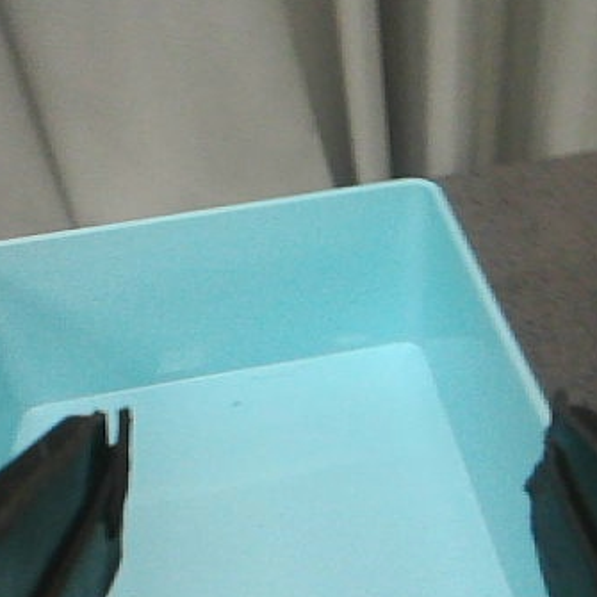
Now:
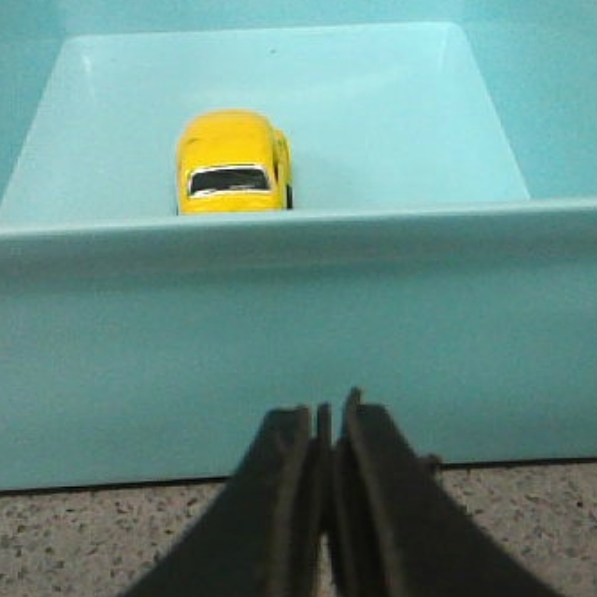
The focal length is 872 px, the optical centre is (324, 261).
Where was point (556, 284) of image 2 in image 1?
out of view
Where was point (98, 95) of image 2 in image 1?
hidden
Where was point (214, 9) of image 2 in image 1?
[172, 363]
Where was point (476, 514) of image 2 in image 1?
out of view
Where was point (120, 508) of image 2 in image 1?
out of view
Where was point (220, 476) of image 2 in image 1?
out of view
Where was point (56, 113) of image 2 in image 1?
hidden
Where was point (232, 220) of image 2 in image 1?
out of view
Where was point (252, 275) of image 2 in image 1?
out of view
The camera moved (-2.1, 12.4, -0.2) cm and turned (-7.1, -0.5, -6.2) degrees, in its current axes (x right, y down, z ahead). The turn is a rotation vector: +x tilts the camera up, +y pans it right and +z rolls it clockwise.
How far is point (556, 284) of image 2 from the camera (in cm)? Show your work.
In image 1: out of view, so can't triangulate
Estimated depth ≈ 20.4 cm
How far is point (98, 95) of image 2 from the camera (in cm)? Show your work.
In image 1: hidden, so can't triangulate
Estimated depth ≈ 43.3 cm
